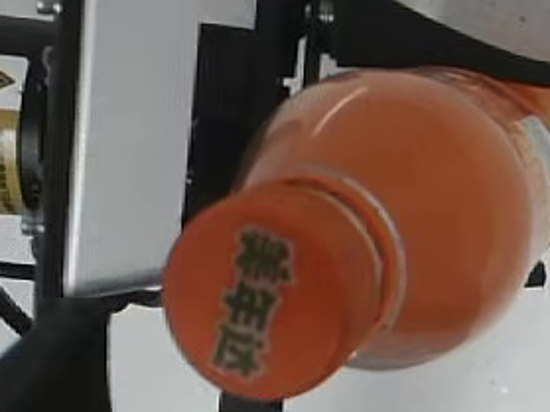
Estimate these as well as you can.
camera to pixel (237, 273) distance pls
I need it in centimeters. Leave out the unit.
13.4

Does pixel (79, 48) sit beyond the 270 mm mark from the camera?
no

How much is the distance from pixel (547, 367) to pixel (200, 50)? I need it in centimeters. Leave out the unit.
22.1

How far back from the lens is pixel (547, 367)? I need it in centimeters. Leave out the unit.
35.8

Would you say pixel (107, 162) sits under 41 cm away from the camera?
yes

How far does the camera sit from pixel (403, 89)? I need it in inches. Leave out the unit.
7.1

